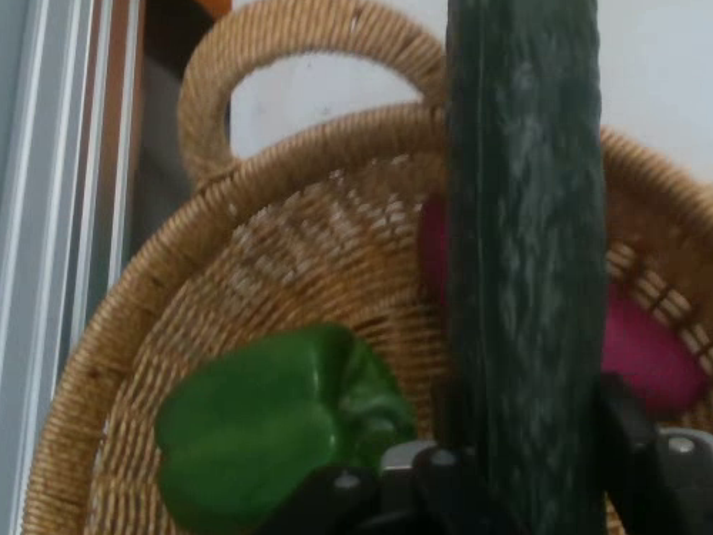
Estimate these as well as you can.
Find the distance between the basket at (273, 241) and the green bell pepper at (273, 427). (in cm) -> 8.9 centimetres
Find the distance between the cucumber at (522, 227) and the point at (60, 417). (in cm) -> 21.1 centimetres
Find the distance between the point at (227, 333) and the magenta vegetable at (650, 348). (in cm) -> 16.4 centimetres
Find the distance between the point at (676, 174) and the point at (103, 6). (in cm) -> 49.0 centimetres
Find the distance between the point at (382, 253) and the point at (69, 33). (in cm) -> 37.5 centimetres
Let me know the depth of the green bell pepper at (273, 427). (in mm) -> 275 millimetres
